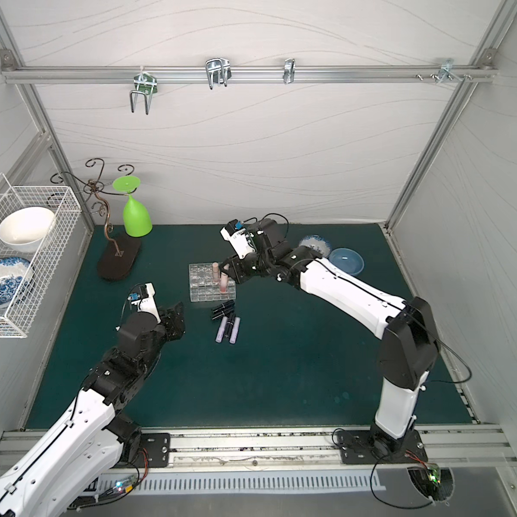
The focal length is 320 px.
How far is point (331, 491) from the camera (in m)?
0.704
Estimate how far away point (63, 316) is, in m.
0.982
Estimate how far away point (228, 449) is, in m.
0.760
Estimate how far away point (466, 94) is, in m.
0.874
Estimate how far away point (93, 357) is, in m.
0.597
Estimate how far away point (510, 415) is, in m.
0.759
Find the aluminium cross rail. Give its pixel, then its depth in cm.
(479, 71), 80.9 cm
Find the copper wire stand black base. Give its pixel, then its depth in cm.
(116, 260), 111.1 cm
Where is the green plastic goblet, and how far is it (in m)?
(137, 222), 0.936 m
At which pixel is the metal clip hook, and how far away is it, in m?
(289, 73), 0.798 m
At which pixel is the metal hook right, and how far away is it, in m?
(446, 69), 0.788 m
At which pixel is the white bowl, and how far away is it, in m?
(24, 234), 0.747 m
